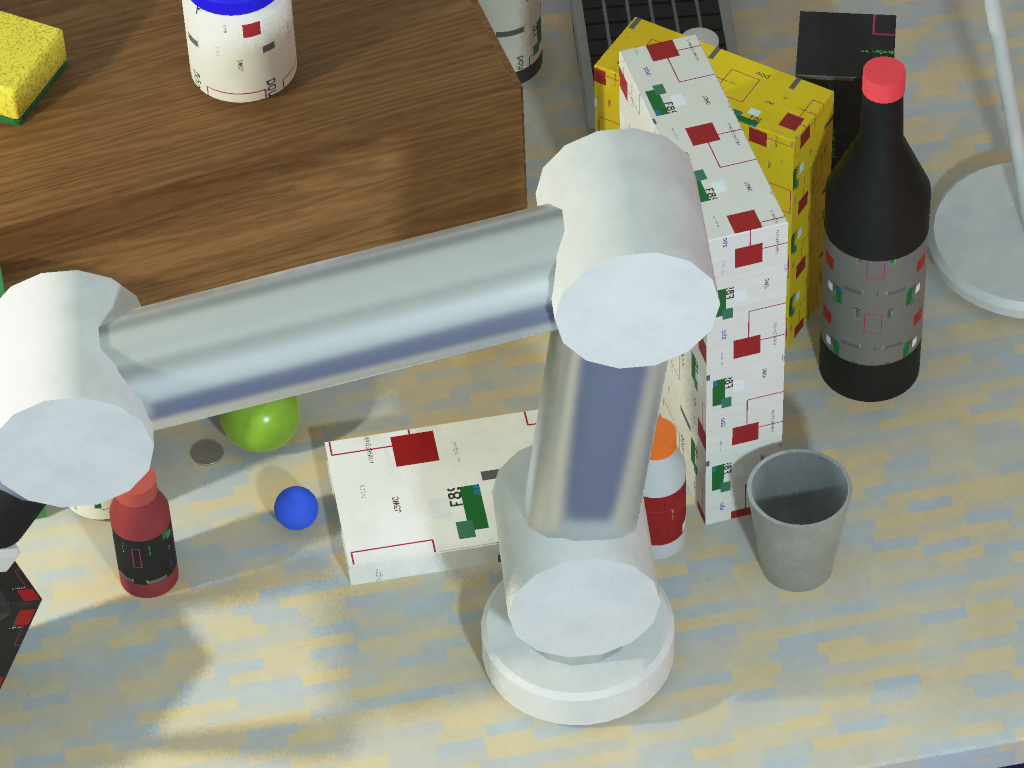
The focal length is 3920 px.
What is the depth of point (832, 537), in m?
2.77
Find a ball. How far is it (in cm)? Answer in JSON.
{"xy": [296, 508], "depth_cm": 284.1}
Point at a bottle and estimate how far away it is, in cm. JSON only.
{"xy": [144, 539], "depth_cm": 277.7}
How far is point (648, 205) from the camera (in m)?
2.44
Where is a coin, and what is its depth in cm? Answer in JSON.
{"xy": [207, 453], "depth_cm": 291.5}
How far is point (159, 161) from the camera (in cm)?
280.2
